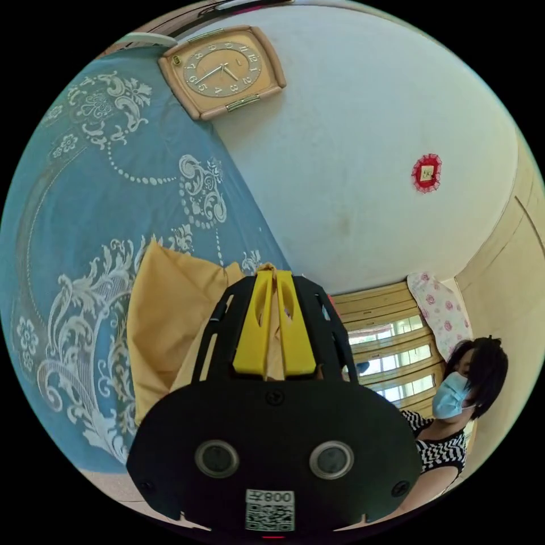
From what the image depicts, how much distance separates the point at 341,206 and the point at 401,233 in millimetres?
639

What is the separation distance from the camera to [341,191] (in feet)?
2.51

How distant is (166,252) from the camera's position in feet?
0.82

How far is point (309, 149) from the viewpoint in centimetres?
58.1

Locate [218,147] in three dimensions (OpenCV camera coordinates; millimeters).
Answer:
(-220, -514, 492)

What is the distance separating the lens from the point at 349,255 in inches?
50.12

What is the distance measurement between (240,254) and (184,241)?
0.27 m

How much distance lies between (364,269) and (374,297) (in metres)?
0.52

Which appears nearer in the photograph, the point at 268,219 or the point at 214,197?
the point at 214,197

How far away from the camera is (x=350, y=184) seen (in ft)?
2.37

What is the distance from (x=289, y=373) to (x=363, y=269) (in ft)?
5.48

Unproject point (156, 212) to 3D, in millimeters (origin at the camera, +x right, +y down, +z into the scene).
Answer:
(-233, -127, 249)

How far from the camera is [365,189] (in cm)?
73.8

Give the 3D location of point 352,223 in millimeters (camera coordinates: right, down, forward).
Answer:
(537, -358, 967)

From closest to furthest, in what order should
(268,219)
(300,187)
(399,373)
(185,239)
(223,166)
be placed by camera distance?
(185,239)
(223,166)
(300,187)
(268,219)
(399,373)

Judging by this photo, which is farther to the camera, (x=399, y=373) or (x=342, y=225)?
(x=399, y=373)

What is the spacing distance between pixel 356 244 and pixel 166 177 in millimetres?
1260

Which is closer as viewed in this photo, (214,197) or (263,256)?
(214,197)

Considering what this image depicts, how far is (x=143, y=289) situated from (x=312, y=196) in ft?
2.86

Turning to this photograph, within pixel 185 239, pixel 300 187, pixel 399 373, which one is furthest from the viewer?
pixel 399 373

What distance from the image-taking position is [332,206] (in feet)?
2.83

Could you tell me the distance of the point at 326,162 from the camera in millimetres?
631

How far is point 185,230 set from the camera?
330mm
